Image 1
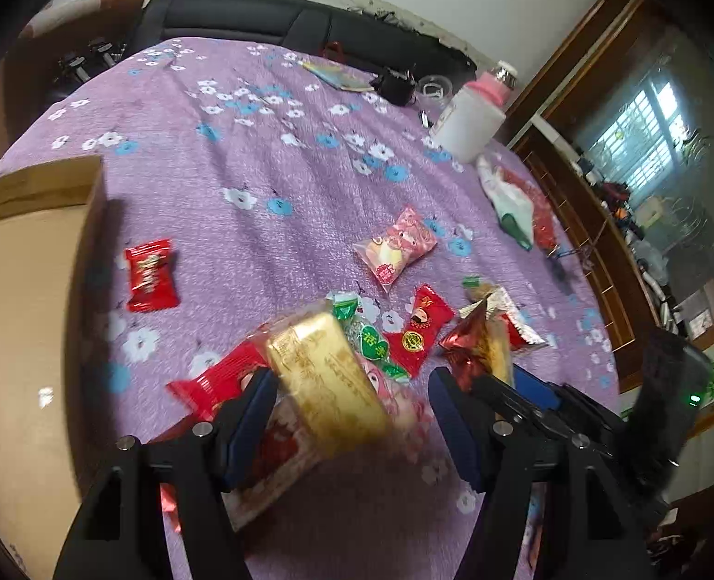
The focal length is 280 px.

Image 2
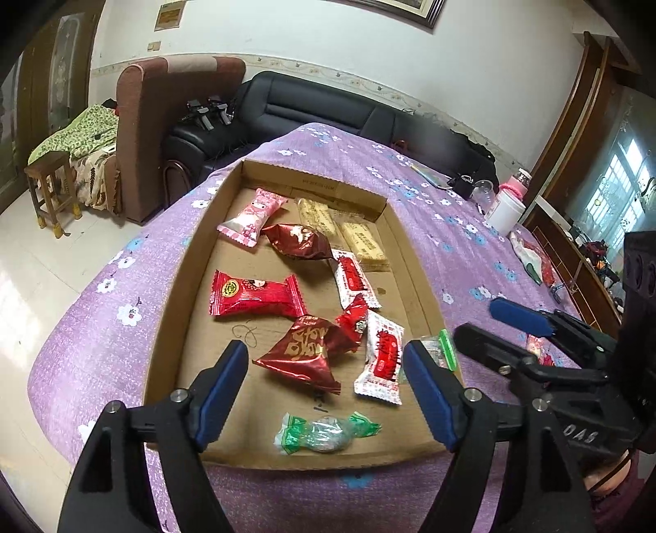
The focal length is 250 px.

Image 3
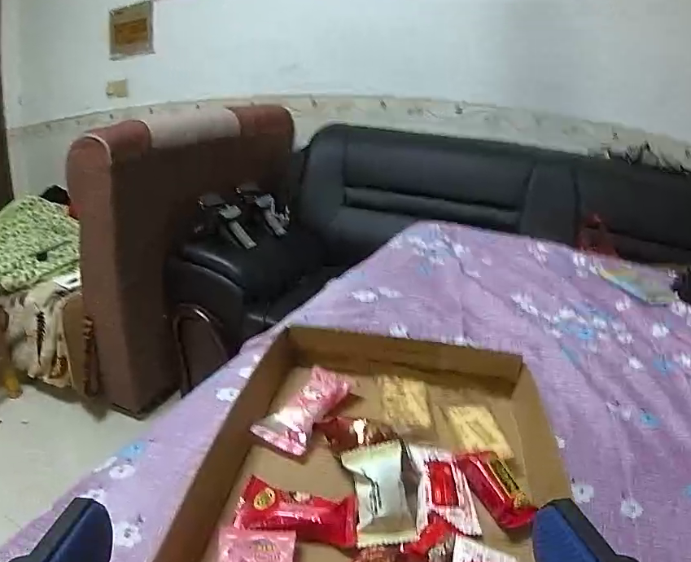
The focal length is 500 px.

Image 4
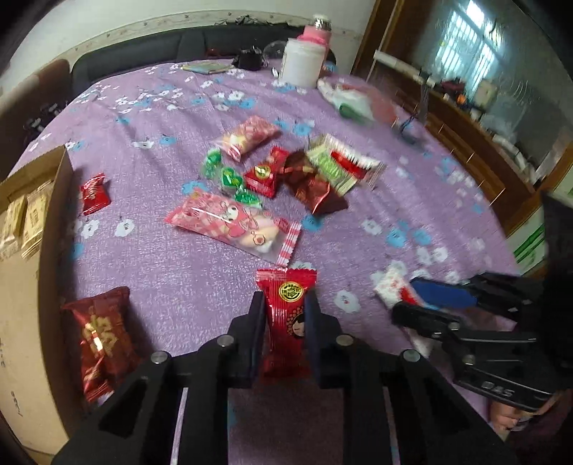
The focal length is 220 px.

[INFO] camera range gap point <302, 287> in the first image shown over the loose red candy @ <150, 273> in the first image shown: 0.05 metres.
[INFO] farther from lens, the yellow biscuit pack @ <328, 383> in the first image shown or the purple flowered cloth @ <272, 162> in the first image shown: The purple flowered cloth.
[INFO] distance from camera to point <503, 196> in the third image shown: 1.61 metres.
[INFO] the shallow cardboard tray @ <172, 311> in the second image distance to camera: 0.13 metres.
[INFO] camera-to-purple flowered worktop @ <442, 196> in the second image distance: 0.56 metres.
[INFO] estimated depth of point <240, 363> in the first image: 0.12 metres.
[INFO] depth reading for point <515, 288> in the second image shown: 0.38 metres.
